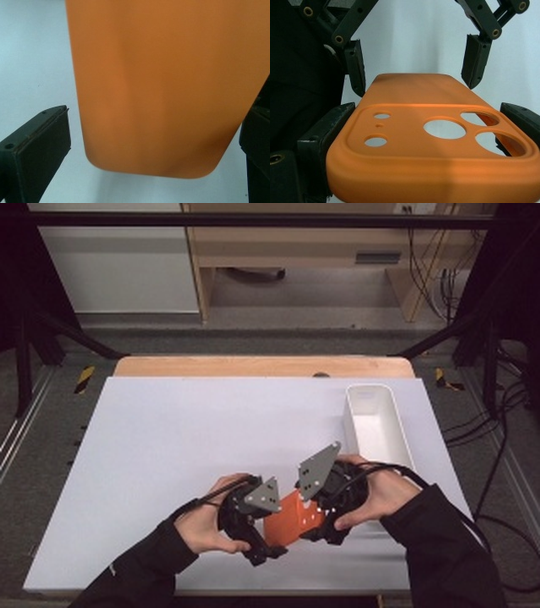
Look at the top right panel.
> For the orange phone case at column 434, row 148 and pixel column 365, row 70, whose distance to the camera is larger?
pixel column 365, row 70
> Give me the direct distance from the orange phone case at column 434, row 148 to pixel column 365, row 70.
19.0 cm
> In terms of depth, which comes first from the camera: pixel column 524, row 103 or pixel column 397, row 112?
pixel column 397, row 112
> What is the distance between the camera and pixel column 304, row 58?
26.0 cm
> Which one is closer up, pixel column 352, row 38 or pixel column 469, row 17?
pixel column 469, row 17
